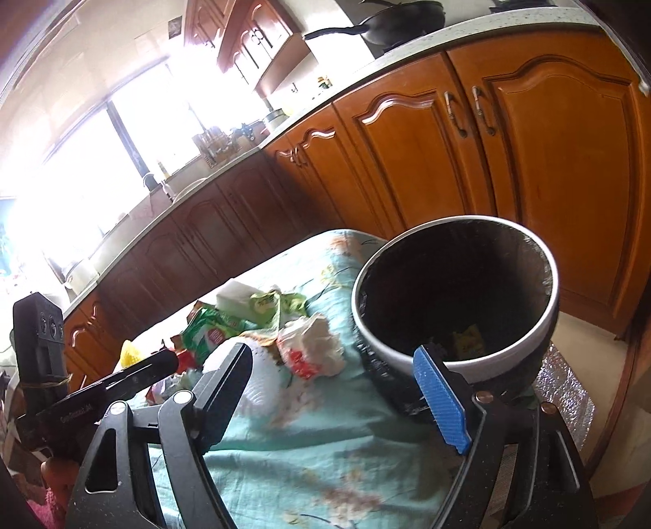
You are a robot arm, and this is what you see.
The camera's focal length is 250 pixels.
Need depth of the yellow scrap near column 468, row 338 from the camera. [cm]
approximately 29.7 cm

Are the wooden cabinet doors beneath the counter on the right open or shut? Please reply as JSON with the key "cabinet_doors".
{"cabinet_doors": "shut"}

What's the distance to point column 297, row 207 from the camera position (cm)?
approximately 152.4 cm

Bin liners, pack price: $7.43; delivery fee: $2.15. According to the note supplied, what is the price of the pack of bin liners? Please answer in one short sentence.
The pack of bin liners costs $7.43.

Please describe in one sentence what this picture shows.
The picture shows a kitchen with wooden cabinets, where black gripper jaws are positioned near a lined waste bin and a pile of crumpled rubbish on a teal floral cloth.

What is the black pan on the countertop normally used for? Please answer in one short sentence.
It is normally used for cooking food on a stove.

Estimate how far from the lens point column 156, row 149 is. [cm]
approximately 141.3 cm

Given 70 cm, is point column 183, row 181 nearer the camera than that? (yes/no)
no

